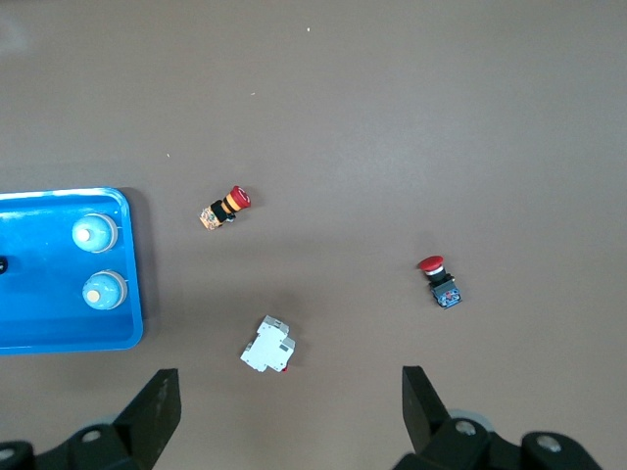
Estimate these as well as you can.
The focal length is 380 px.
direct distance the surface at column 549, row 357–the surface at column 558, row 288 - 117 mm
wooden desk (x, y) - not in frame
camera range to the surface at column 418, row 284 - 608 mm
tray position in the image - column 39, row 328
